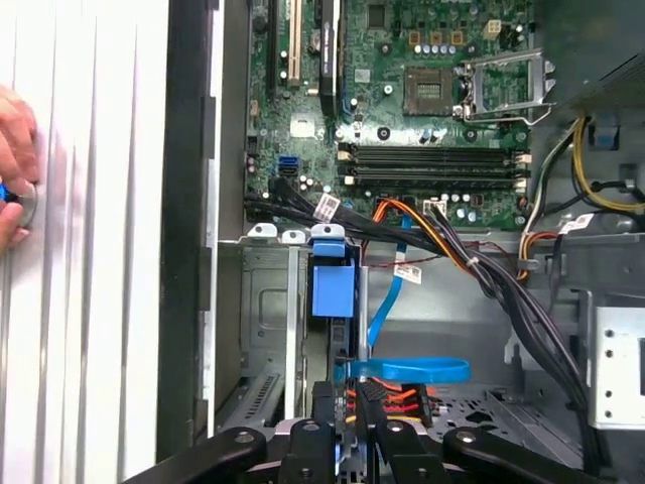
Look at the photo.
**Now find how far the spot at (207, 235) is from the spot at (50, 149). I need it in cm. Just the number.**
28.7

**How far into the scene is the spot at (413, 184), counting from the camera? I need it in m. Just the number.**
0.336

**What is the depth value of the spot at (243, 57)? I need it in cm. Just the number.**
33.9

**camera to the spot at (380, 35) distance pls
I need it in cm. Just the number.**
35.5

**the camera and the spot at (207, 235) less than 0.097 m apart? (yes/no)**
no

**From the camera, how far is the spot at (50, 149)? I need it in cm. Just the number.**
38.4

